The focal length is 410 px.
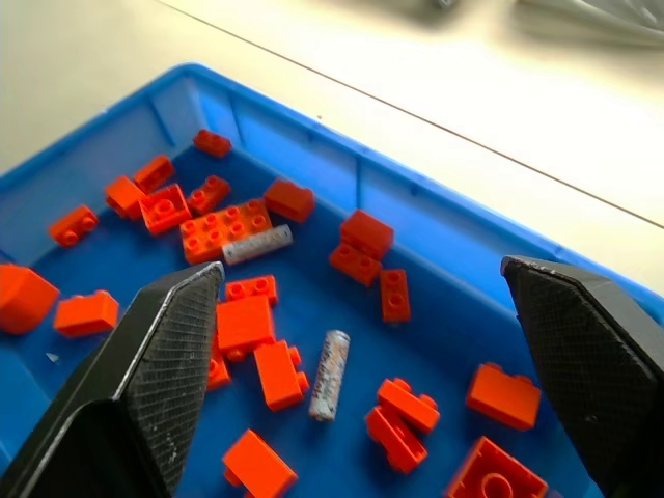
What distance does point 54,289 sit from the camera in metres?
0.262

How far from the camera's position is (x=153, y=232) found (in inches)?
10.94

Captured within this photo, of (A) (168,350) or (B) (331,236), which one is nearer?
(A) (168,350)

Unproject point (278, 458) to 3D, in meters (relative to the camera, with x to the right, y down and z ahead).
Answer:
(-0.022, 0.098, 0.190)

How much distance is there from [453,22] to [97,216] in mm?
369

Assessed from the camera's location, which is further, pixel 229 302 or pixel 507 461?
pixel 229 302

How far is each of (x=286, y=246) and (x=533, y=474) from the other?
6.98 inches

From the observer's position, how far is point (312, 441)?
0.656ft

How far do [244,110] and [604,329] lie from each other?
10.31 inches

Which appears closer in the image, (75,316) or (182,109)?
(75,316)

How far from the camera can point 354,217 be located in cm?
25.9

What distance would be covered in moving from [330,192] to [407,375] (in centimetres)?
12.8

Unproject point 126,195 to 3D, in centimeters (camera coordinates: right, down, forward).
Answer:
(-14.4, -3.8, 29.3)

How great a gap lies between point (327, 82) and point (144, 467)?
350mm

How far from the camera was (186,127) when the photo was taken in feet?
1.069

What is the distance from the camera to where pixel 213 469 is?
197 mm

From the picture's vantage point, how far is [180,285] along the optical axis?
7.8cm

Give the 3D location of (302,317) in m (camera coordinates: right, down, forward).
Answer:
(-0.014, 0.040, 0.237)

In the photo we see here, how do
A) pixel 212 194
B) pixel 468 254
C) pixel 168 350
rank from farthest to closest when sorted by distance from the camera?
pixel 212 194
pixel 468 254
pixel 168 350

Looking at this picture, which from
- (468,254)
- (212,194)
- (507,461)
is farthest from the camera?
(212,194)

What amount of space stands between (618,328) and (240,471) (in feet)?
0.568

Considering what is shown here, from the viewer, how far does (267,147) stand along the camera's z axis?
294mm

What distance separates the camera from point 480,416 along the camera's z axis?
0.646ft
